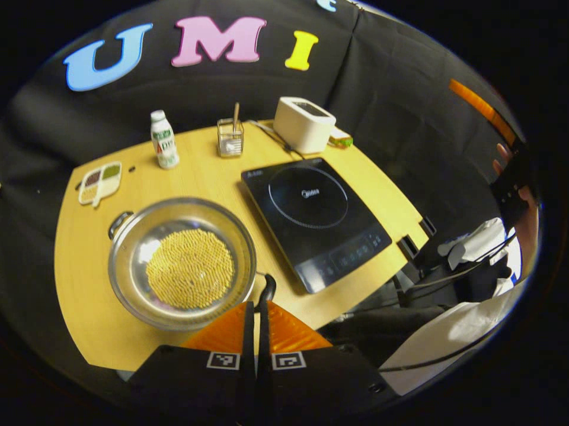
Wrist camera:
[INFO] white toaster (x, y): (303, 123)
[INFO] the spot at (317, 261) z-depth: 32.9 centimeters
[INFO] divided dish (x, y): (100, 182)
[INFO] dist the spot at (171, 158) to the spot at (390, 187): 72.0 centimeters
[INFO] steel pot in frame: Yes
